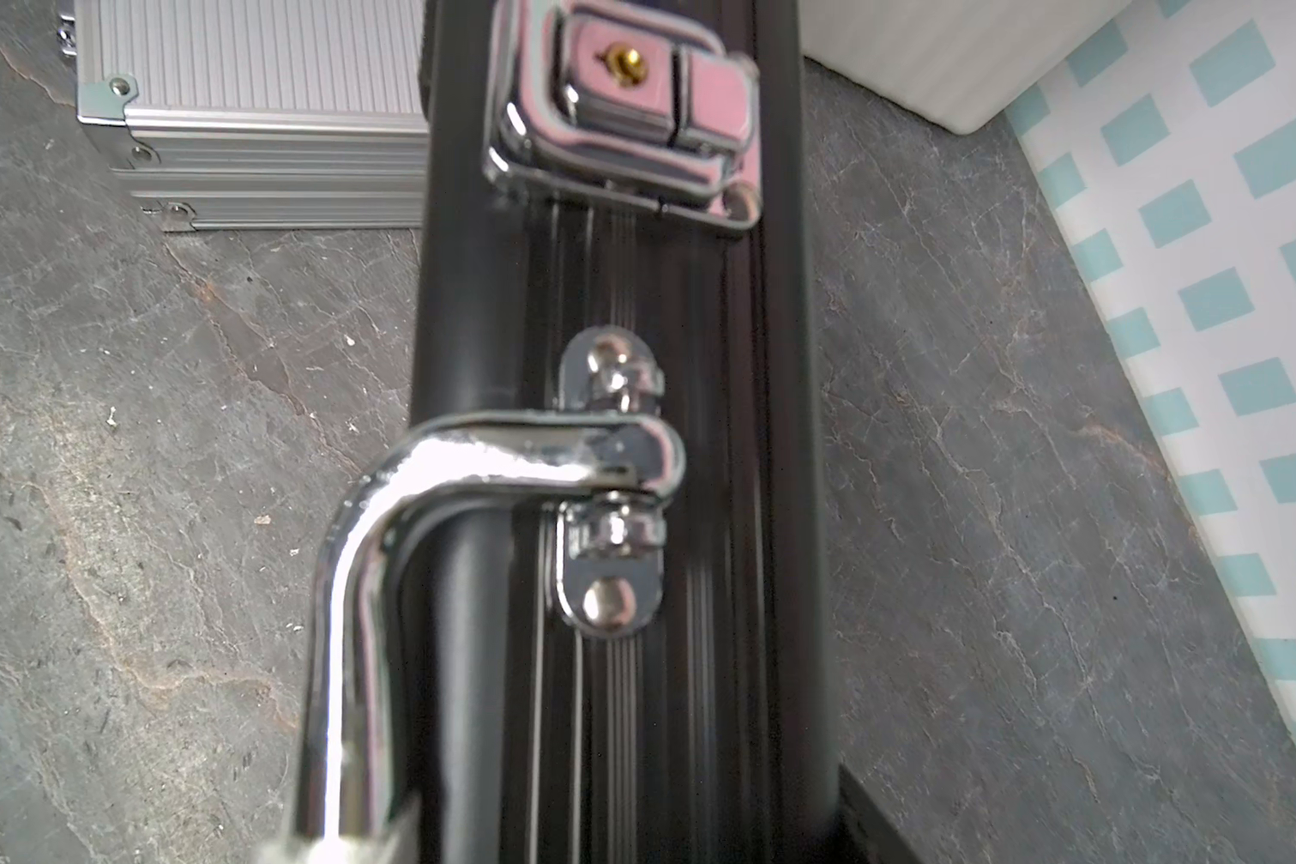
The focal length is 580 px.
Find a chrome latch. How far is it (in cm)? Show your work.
Location: (625, 101)
Opposite edges: (491, 82), (757, 131)
Apparent size = sqrt((757 - 491)^2 + (131 - 82)^2) = 270 px
True size: about 3.8 cm
Depth = focal length * true size / apparent size = 580 * 3.8 / 270 = 8.2 cm
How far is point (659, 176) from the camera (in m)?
0.08
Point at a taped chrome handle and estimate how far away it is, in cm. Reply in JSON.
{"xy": [482, 459], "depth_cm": 6.4}
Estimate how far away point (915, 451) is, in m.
0.35
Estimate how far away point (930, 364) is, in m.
0.36
